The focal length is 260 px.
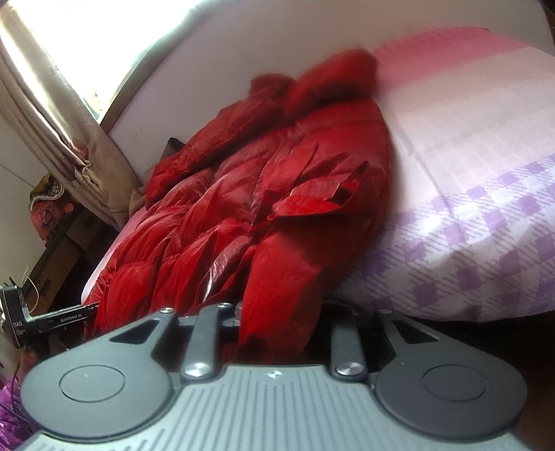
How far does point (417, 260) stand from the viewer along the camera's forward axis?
0.11 metres

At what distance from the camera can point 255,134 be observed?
34.7cm

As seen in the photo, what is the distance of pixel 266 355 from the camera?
87mm

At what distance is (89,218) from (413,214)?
5.036ft

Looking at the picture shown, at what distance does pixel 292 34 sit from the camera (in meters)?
0.53

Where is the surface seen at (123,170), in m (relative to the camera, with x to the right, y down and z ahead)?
(-0.691, -0.283, 0.983)

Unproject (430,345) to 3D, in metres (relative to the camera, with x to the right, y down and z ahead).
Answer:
(0.044, 0.032, 0.061)

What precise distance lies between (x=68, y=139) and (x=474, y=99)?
1332 millimetres

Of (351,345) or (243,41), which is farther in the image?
(243,41)

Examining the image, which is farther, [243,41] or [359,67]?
[243,41]

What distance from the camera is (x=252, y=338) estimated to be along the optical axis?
8.6cm

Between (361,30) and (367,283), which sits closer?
(367,283)

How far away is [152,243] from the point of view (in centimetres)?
25.2

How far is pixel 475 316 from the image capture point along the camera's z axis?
0.09 metres

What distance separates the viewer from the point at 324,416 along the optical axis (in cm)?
4.3

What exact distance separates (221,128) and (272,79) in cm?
13.6

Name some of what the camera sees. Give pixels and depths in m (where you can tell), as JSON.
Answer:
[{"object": "bedsheet", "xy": [486, 215], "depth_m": 0.095}, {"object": "coat", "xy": [278, 194]}]

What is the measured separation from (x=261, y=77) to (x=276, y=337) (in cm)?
47.0
